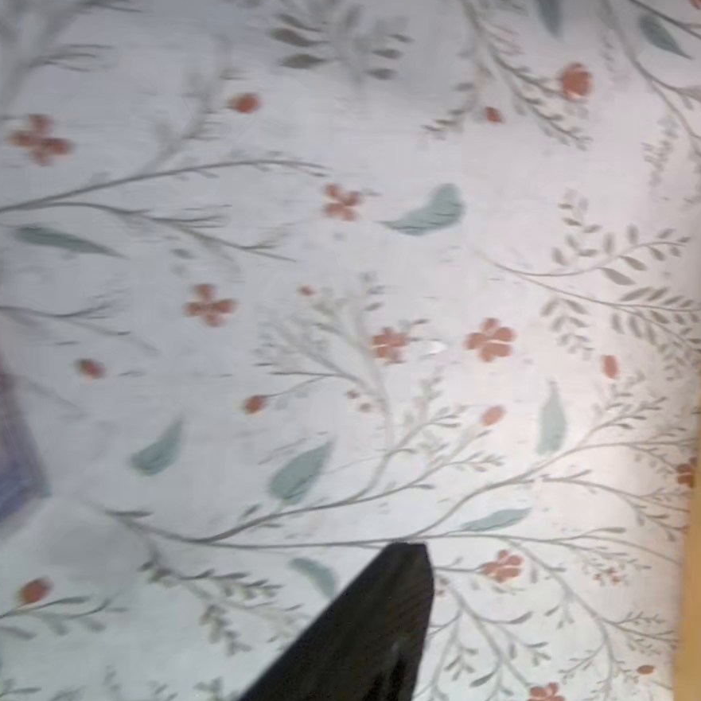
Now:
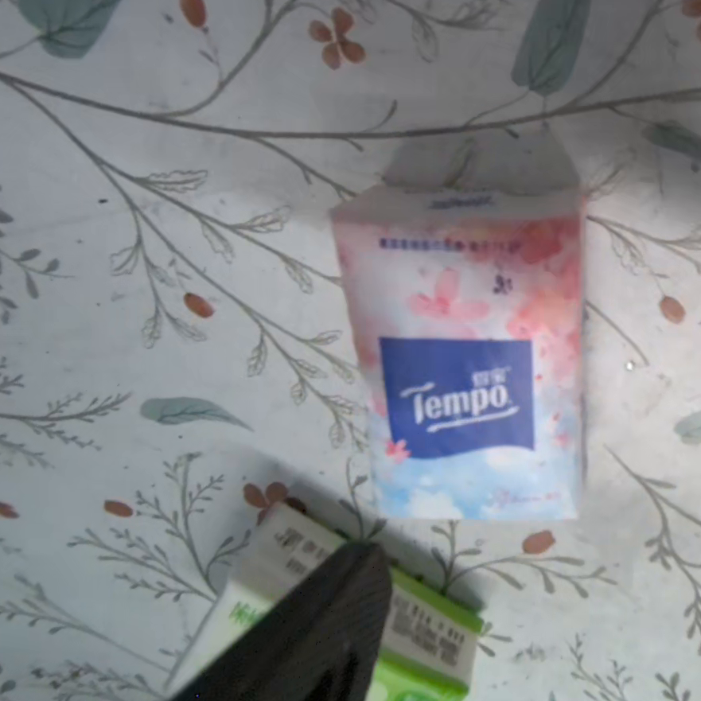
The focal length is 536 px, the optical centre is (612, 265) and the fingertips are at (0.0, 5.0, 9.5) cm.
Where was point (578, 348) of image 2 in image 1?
out of view
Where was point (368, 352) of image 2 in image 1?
out of view
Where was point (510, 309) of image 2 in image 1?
out of view
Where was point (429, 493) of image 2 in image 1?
out of view
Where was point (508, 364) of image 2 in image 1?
out of view
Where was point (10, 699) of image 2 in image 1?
out of view
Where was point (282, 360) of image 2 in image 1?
out of view
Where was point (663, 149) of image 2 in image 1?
[34, 246]
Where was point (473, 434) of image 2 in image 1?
out of view
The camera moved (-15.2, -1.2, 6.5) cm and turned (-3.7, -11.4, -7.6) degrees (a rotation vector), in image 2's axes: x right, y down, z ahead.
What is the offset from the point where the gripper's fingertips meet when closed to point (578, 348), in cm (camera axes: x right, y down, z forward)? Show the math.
In image 1: out of view, so can't triangulate
Estimated depth ≈ 11.9 cm
Right of the camera = (x − centre x) × depth / focal length = (578 − 612) × 11.9 / 536 = -0.8 cm
Down from the camera = (y − centre y) × depth / focal length = (348 − 265) × 11.9 / 536 = 1.8 cm
From the fingertips = (right, down, depth) − fingertips = (-0.8, 1.8, 11.9) − (0.0, 5.0, 9.5) = (-0.8, -3.2, 2.4) cm
Would the fingertips close on that exact spot? no
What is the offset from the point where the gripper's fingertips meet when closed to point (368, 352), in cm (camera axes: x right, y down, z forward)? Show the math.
In image 1: out of view, so can't triangulate
Estimated depth ≈ 11.5 cm
Right of the camera = (x − centre x) × depth / focal length = (368 − 612) × 11.5 / 536 = -5.2 cm
Down from the camera = (y − centre y) × depth / focal length = (352 − 265) × 11.5 / 536 = 1.9 cm
From the fingertips = (right, down, depth) − fingertips = (-5.2, 1.9, 11.5) − (0.0, 5.0, 9.5) = (-5.2, -3.1, 2.0) cm
Would the fingertips close on that exact spot? no
